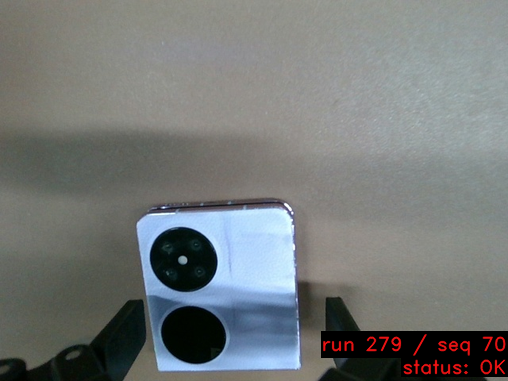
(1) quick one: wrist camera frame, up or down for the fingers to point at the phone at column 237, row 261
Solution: up
